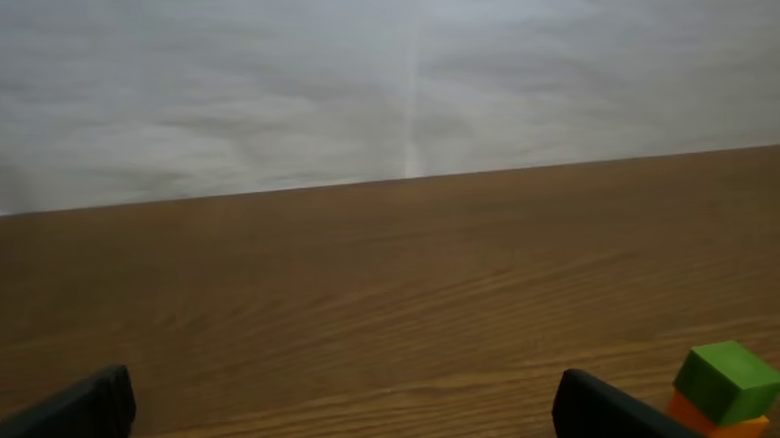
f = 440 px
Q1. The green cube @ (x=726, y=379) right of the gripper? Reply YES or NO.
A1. YES.

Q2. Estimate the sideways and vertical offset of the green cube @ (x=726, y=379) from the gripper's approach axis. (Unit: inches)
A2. Shift 7.1 in right and 3.2 in down.

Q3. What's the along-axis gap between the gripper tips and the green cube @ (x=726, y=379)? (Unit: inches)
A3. About 3.8 in, forward only.

